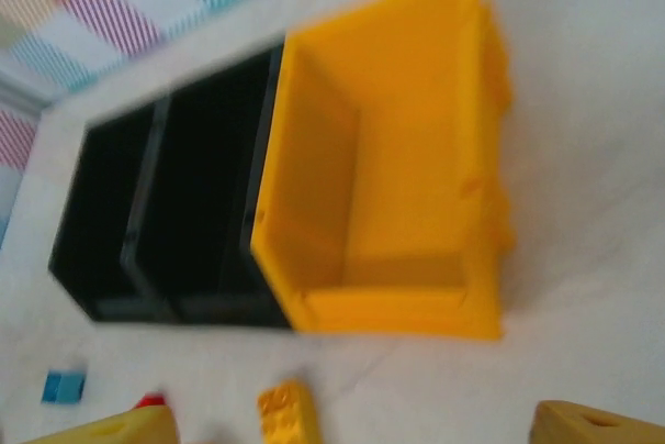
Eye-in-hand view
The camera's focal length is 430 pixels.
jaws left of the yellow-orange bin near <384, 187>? yes
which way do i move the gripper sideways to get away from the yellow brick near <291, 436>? right
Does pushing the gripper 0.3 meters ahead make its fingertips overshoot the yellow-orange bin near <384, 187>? yes
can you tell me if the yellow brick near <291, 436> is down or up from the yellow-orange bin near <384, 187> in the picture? down
